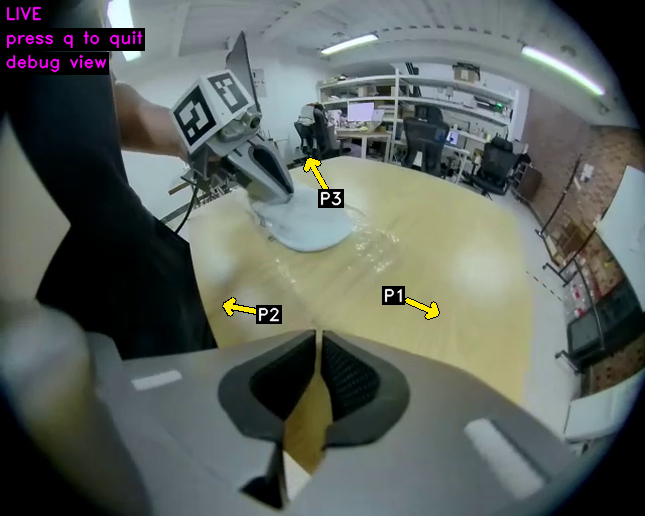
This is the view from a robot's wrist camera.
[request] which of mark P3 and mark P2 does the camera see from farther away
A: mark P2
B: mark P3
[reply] B
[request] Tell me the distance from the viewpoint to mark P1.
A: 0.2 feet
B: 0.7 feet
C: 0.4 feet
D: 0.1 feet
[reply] C
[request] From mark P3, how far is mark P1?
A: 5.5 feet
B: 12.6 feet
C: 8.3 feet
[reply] B
